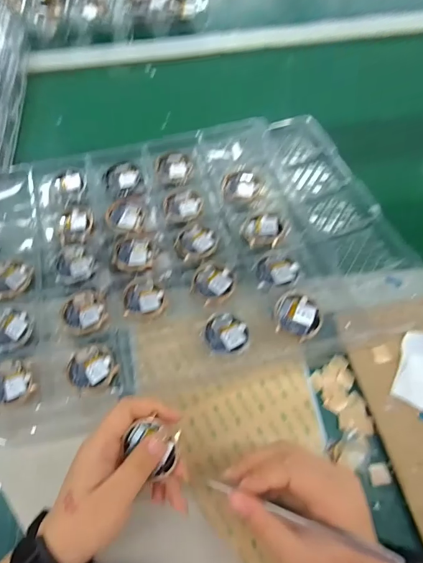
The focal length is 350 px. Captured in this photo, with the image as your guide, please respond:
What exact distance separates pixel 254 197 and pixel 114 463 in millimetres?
314

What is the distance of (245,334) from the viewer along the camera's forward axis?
335 mm

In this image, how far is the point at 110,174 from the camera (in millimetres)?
431

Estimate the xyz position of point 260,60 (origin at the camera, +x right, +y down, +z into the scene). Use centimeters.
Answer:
(7.0, -34.5, 60.4)

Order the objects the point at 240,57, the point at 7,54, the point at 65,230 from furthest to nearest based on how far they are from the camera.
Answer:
the point at 240,57 > the point at 7,54 > the point at 65,230

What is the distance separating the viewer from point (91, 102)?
547 millimetres

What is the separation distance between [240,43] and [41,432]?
63.2 centimetres

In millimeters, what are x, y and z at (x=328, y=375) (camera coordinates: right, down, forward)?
(110, 93, 352)

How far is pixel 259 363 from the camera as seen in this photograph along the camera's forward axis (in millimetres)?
353

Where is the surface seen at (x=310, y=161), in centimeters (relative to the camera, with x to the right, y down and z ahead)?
(11.8, -14.7, 47.9)

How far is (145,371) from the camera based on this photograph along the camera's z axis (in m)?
0.34

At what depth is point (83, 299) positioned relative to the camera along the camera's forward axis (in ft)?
1.14

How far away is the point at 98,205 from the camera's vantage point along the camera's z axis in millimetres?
411

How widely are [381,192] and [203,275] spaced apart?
0.67 metres

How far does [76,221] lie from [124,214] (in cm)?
5.5

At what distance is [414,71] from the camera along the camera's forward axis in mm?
747

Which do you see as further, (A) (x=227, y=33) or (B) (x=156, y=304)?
(A) (x=227, y=33)

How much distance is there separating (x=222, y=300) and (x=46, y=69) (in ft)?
1.61

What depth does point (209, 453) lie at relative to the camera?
1.027 feet

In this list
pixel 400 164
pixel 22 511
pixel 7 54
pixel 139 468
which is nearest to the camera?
pixel 139 468

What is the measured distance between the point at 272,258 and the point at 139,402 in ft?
0.68

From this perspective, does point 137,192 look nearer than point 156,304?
No

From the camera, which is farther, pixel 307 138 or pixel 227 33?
pixel 227 33
